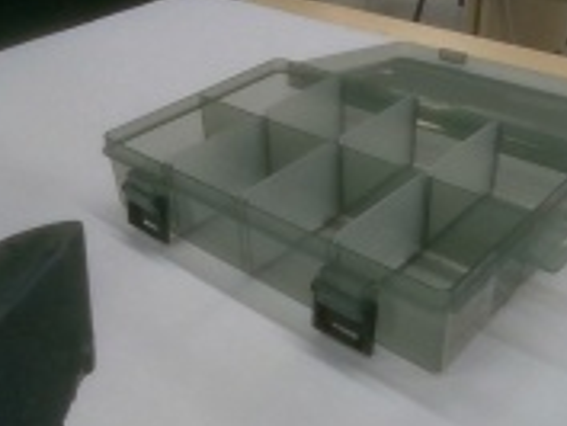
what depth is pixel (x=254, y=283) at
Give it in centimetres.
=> 30.3 cm
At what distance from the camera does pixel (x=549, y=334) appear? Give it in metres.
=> 0.270 m
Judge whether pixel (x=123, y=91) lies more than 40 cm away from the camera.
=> yes
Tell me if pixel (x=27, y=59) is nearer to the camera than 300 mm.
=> no
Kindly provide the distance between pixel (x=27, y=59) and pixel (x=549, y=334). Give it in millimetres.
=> 442 mm
